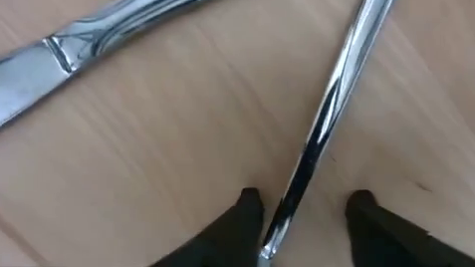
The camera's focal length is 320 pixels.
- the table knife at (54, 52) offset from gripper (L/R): Left: 6.8 centimetres.
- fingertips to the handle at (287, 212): 1.8 centimetres.
